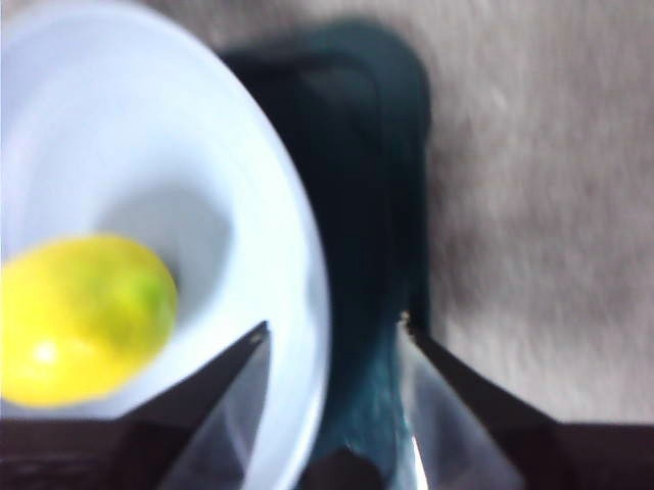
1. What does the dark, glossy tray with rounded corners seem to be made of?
Hard plastic
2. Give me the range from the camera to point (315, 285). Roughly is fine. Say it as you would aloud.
fourteen centimetres
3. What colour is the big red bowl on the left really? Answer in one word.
White
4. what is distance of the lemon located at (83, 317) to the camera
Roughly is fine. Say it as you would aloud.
thirteen centimetres
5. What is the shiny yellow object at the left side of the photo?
It looks like a lemon.
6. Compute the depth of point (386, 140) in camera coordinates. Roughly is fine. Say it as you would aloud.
fourteen centimetres
